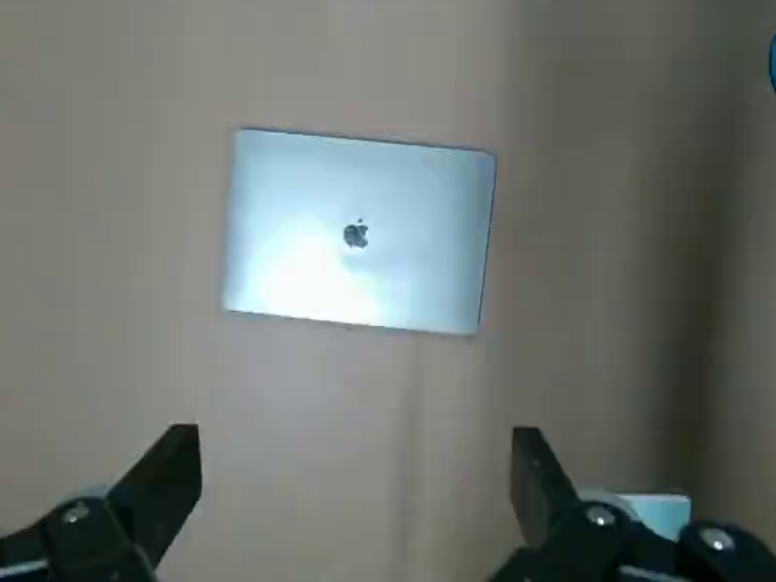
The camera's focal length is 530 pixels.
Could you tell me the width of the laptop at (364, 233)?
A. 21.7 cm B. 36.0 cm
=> A
